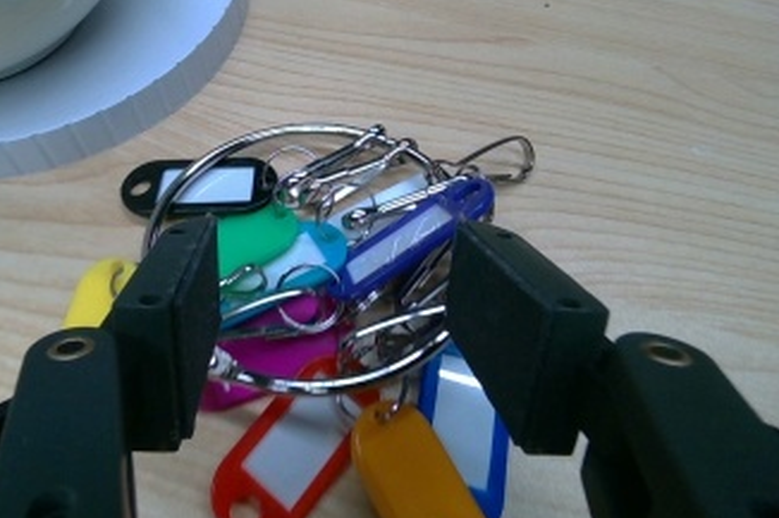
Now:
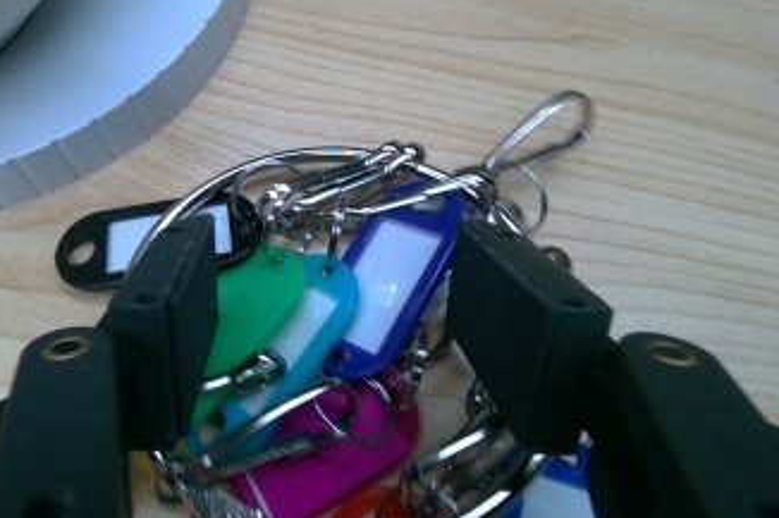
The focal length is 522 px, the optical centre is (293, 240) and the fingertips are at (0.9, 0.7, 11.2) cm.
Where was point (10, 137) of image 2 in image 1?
[65, 110]
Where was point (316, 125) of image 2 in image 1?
[298, 104]
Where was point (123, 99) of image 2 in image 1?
[150, 81]
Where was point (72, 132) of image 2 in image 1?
[113, 105]
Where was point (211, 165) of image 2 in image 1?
[219, 135]
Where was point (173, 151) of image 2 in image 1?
[188, 125]
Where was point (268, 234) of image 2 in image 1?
[278, 195]
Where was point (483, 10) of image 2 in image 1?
[428, 20]
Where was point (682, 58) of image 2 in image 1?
[581, 52]
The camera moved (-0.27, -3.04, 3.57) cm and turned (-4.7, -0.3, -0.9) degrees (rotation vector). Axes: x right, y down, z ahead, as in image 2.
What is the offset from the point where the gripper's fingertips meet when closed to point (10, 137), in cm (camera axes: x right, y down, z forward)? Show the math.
In image 1: (65, 110)
Lens distortion: small
Corrected for the turn = (65, 110) rotated by (4.7, 0.3, 0.9) degrees = (65, 60)
Parallax in y = 60 − 137 = -77 px
Pixels from centre = 60 − 240 = -180 px
Depth = (focal length × move down − pixels from centre × move ahead) ÷ parallax = (522 × (-3.04) − (-180) × 3.57) ÷ (-77) = (-1586.88 − (-642.6)) ÷ (-77) = -944.28 ÷ (-77) = 12.3 cm
Right of the camera = (x − centre x) × depth ÷ focal length = (10 − 293) × 12.3 ÷ 522 = -6.7 cm
Down from the camera = (y − centre y) × depth ÷ focal length = (137 − 240) × 12.3 ÷ 522 = -2.4 cm
Offset = (right, down, depth) − fingertips = (-6.7, -2.4, 12.3) − (0.9, 0.7, 11.2) = (-7.6, -3.1, 1.1) cm
Would closing now pinch that exact spot? no
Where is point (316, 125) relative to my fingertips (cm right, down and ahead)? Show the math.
In image 1: (298, 104)
Lens distortion: small
Corrected for the turn = (298, 104) rotated by (4.7, 0.3, 0.9) degrees = (303, 57)
Parallax in y = 57 − 125 = -68 px
Pixels from centre = 57 − 240 = -183 px
Depth = (focal length × move down − pixels from centre × move ahead) ÷ parallax = (522 × (-3.04) − (-183) × 3.57) ÷ (-68) = (-1586.88 − (-653.31)) ÷ (-68) = -933.57 ÷ (-68) = 13.7 cm
Right of the camera = (x − centre x) × depth ÷ focal length = (316 − 293) × 13.7 ÷ 522 = 0.6 cm
Down from the camera = (y − centre y) × depth ÷ focal length = (125 − 240) × 13.7 ÷ 522 = -3.0 cm
Offset = (right, down, depth) − fingertips = (0.6, -3.0, 13.7) − (0.9, 0.7, 11.2) = (-0.3, -3.7, 2.5) cm
Would closing now pinch that exact spot? no
